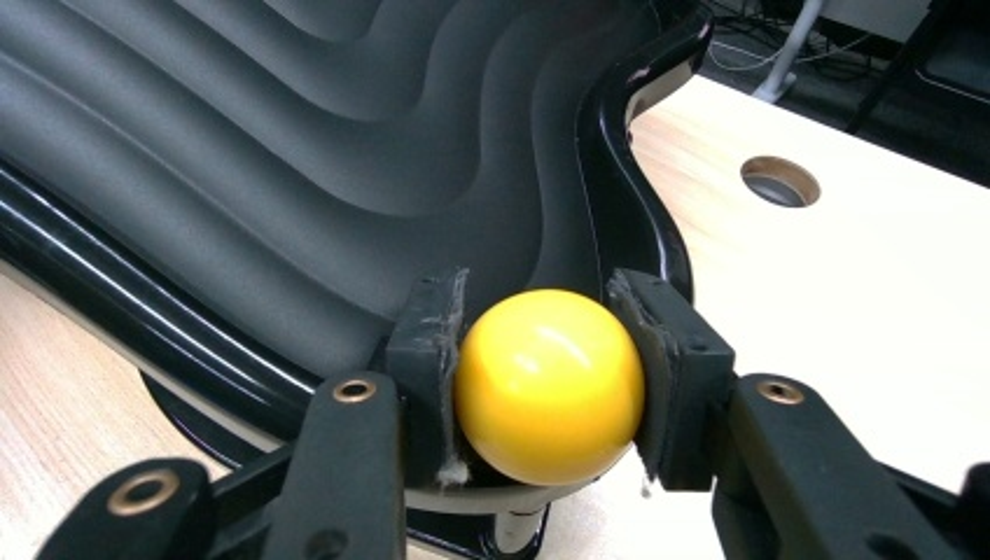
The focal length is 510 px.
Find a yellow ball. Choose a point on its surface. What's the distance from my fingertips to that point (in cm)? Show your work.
Where the fingertips would meet: pixel (534, 309), depth ≈ 11.2 cm
Yellow ball: pixel (547, 379), depth ≈ 7.9 cm
Ahead = object depth - fingertip depth = 7.9 - 11.2 = -3.3 cm
Right of the fingertips ≈ -0.1 cm
Down from the fingertips ≈ 0.9 cm
Straight-line distance = √(ahead² + right² + down²) = √((-3.3)² + (-0.1)² + 0.9²) = 3.4 cm
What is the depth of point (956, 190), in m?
0.328
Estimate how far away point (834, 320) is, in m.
0.260
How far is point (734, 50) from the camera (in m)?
1.687
